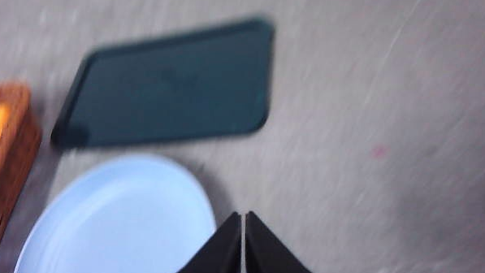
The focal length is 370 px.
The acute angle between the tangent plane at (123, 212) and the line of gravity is 88 deg.
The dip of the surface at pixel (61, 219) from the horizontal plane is 51 deg.
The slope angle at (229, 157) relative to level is 0 deg.
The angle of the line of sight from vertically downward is 37 deg.
